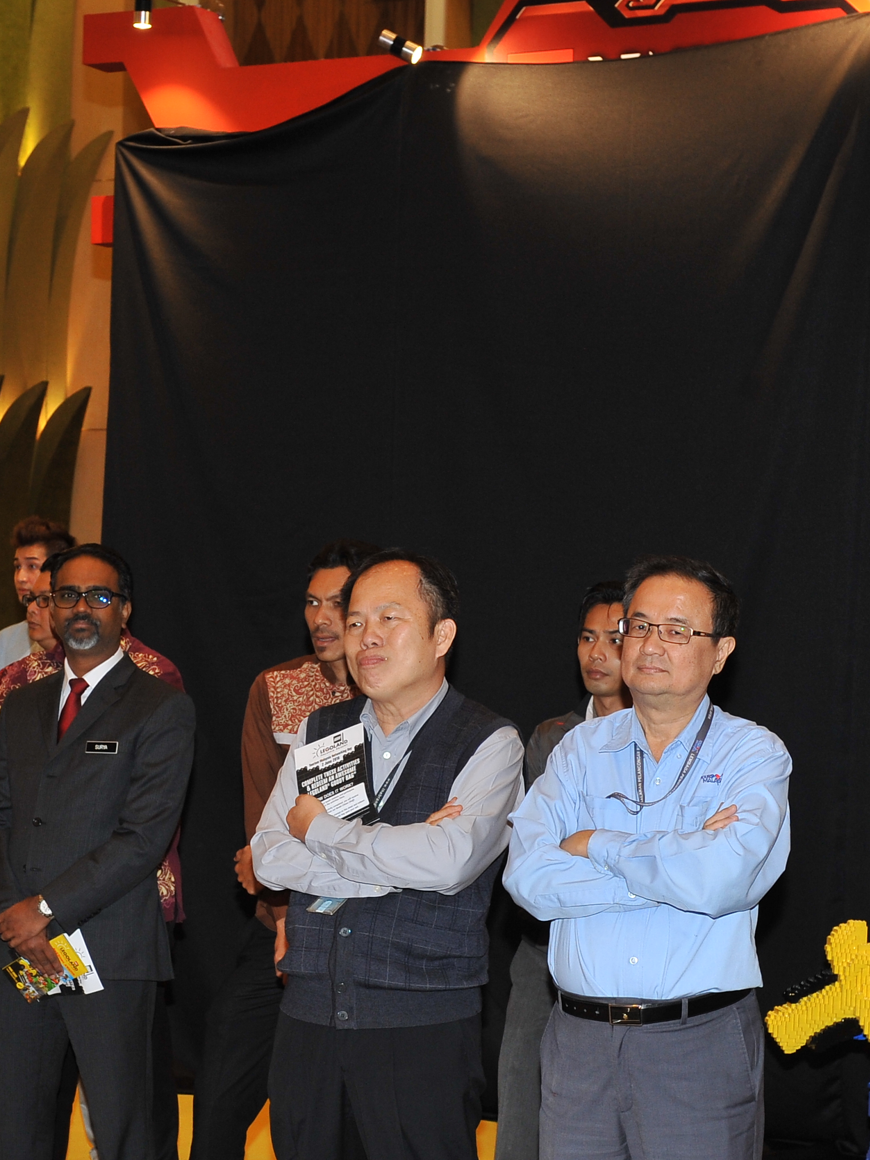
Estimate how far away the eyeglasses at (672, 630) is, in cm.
474.1
